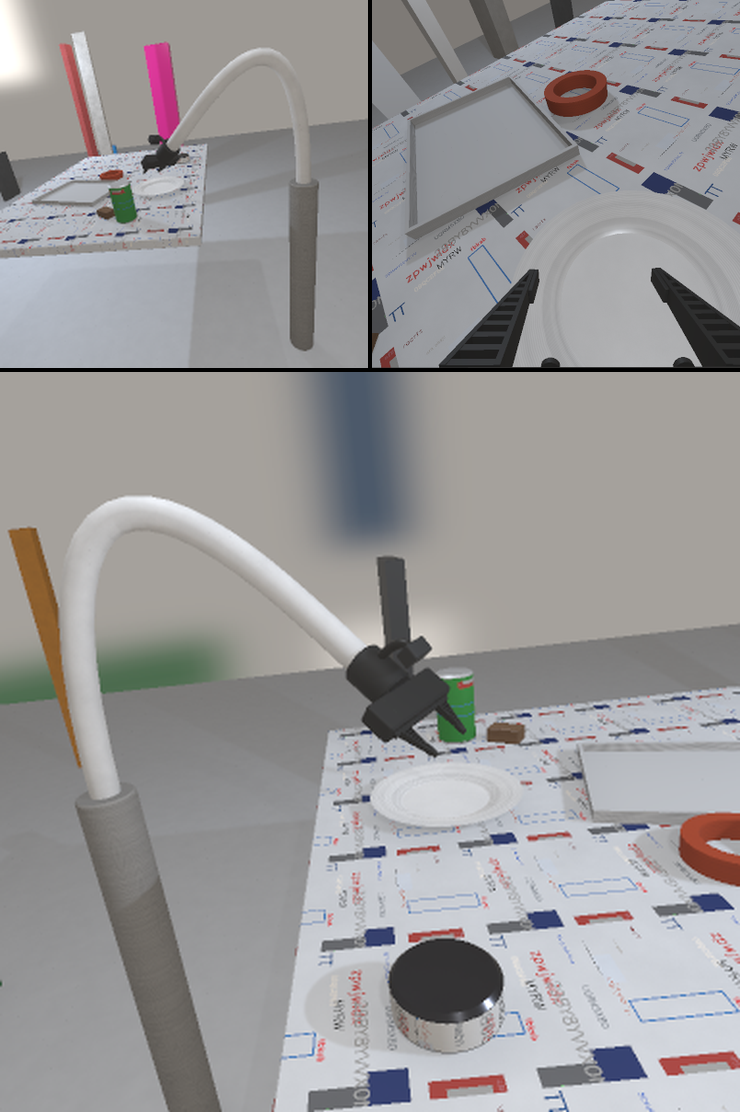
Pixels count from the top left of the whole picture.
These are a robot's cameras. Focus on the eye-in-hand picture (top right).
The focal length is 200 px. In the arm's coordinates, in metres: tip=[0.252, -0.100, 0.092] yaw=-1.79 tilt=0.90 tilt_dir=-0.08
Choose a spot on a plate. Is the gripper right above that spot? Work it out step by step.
Plate: pixel (619, 296)
Going straight down, the gripper lands at: (603, 300)
Offset right in the picture ≈ 0.013 m
Offset up in the picture ≈ 0.002 m
Picture right, in the arm's axes = (cos(yaw), sin(yaw)) = (cos(-1.79), sin(-1.79)) = (-0.217, -0.976)
Picture up, in the arm's axes = (-sin(yaw), cos(yaw)) = (0.976, -0.217)
Move = offset right · picture right + offset up · picture up = 0.013 · (-0.217, -0.976) + 0.002 · (0.976, -0.217) = (-0.001, -0.013) m
New position = tip + move = (0.252, -0.100) + (-0.001, -0.013) = (0.251, -0.113) m
Distance to move = √((-0.001)² + (-0.013)²) = 0.013 m
Lined up (within 0.02 m)? 0.013 < 0.02, so yes
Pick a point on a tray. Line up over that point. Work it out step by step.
Tray: pixel (477, 153)
Going straight down, the gripper lands at: (603, 300)
Offset right in the picture ≈ -0.182 m
Offset up in the picture ≈ 0.224 m
Picture right, in the arm's axes = (cos(yaw), sin(yaw)) = (cos(-1.79), sin(-1.79)) = (-0.217, -0.976)
Picture up, in the arm's axes = (-sin(yaw), cos(yaw)) = (0.976, -0.217)
Move = offset right · picture right + offset up · picture up = -0.182 · (-0.217, -0.976) + 0.224 · (0.976, -0.217) = (0.258, 0.129) m
New position = tip + move = (0.252, -0.100) + (0.258, 0.129) = (0.510, 0.029) m
Distance to move = √(0.258² + 0.129²) = 0.288 m
Lined up already (within 0.02 m)? 0.288 ≥ 0.02, so no
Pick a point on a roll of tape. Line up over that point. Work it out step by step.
Roll of tape: pixel (578, 102)
Going straight down, the gripper lands at: (603, 300)
Offset right in the picture ≈ -0.013 m
Offset up in the picture ≈ 0.283 m
Picture right, in the arm's axes = (cos(yaw), sin(yaw)) = (cos(-1.79), sin(-1.79)) = (-0.217, -0.976)
Picture up, in the arm's axes = (-sin(yaw), cos(yaw)) = (0.976, -0.217)
Move = offset right · picture right + offset up · picture up = -0.013 · (-0.217, -0.976) + 0.283 · (0.976, -0.217) = (0.279, -0.049) m
New position = tip + move = (0.252, -0.100) + (0.279, -0.049) = (0.531, -0.149) m
Distance to move = √(0.279² + (-0.049)²) = 0.283 m
Lined up already (within 0.02 m)? 0.283 ≥ 0.02, so no
